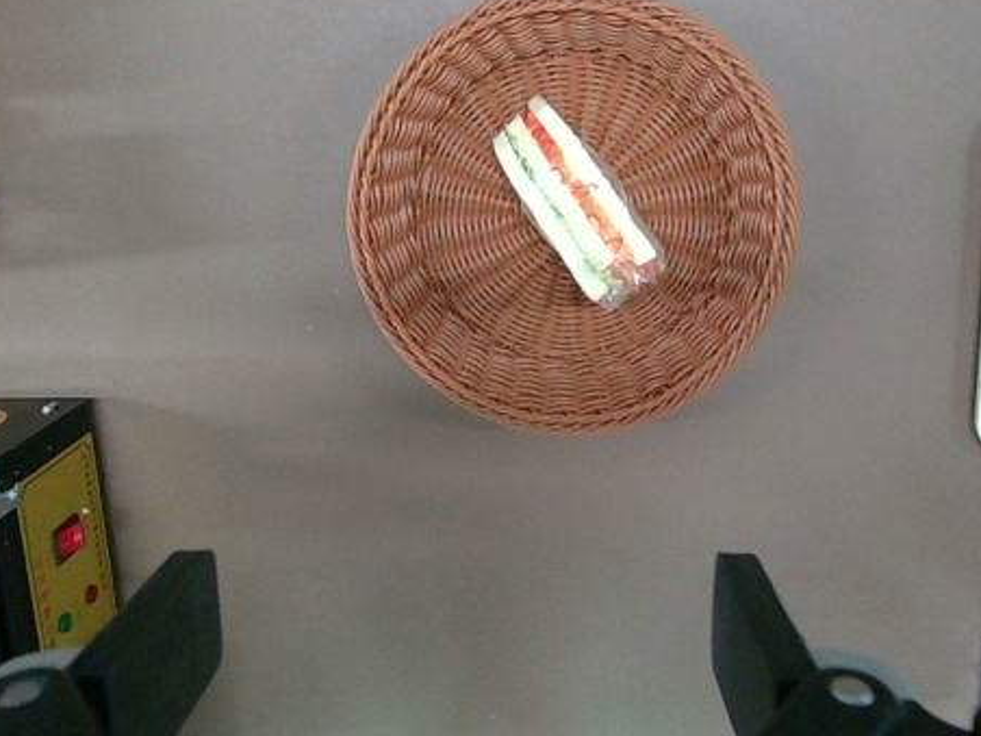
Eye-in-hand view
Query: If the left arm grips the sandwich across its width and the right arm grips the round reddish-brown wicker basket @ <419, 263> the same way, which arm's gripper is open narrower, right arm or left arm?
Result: Left arm.
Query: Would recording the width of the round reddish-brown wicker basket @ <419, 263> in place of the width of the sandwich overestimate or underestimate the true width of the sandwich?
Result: Overestimate.
